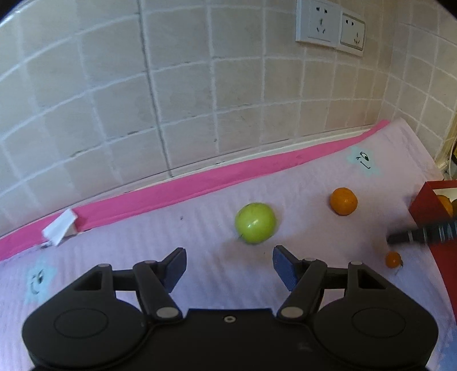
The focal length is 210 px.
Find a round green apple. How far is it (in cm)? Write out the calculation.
Position in the image: (255, 223)
Edges: (237, 232), (274, 213)
Size in the image = √((274 − 237)² + (232 − 213)²) = 42 px
Actual size ≈ 4.8 cm
Depth = focal length × actual size ÷ size in the image = 210 × 4.8 ÷ 42 = 24.0 cm
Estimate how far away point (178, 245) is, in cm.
24.3
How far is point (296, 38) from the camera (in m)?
0.227
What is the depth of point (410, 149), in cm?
33.1
